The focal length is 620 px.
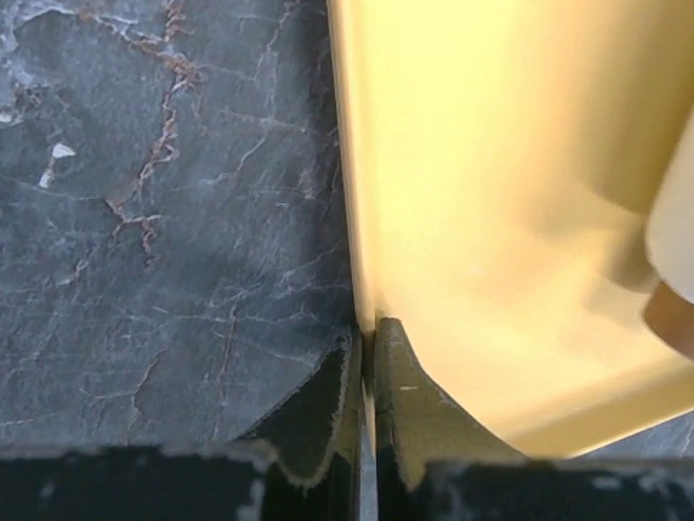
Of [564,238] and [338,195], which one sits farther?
[564,238]

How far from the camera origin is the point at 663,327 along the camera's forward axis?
161mm

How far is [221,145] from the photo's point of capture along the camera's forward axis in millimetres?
118

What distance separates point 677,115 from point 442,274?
0.070m

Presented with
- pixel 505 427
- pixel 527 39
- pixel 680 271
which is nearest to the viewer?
pixel 527 39

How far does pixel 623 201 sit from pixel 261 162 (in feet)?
0.311

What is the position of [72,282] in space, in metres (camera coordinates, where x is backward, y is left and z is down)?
(-0.122, 0.053, 0.004)

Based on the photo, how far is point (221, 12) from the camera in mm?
107

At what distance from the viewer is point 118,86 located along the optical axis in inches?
4.22

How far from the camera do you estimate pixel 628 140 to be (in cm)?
14.8

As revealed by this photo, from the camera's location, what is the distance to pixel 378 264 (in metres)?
0.143

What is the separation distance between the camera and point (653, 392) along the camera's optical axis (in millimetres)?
205

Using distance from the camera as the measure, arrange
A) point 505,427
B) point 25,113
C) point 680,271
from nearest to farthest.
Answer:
point 25,113 → point 680,271 → point 505,427

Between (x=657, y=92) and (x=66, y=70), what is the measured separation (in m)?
0.127

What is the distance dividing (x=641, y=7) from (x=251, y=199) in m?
0.094

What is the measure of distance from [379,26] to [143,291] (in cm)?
7.0

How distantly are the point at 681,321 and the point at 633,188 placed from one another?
1.46 inches

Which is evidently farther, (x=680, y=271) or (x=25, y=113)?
(x=680, y=271)

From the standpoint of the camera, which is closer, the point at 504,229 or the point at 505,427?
the point at 504,229

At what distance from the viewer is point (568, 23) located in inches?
4.99

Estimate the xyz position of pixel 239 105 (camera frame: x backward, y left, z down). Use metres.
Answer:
(-0.116, 0.020, -0.029)

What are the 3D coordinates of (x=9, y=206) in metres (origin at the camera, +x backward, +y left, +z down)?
(-0.111, 0.060, -0.010)

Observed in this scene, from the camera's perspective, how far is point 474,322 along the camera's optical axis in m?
0.162
